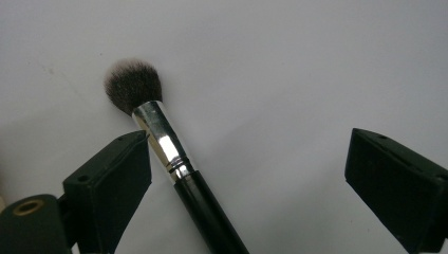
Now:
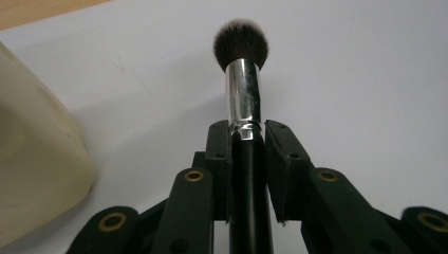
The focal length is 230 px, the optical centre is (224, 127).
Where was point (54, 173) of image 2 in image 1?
out of view
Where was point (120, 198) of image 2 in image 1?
hidden
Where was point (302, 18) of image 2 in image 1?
out of view
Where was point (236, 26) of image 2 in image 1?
moved
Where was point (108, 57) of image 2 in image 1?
[34, 55]
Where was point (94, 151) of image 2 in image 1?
[13, 181]
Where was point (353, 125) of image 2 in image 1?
[337, 127]
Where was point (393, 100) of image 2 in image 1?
[390, 89]
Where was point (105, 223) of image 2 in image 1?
on the gripper
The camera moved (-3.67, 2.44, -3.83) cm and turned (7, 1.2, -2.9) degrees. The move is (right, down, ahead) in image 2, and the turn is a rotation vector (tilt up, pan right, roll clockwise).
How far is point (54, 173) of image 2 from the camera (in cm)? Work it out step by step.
In image 1: out of view, so can't triangulate
Estimated depth ≈ 11.5 cm
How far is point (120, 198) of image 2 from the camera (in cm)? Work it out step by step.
In image 1: hidden, so can't triangulate
Estimated depth ≈ 15.4 cm
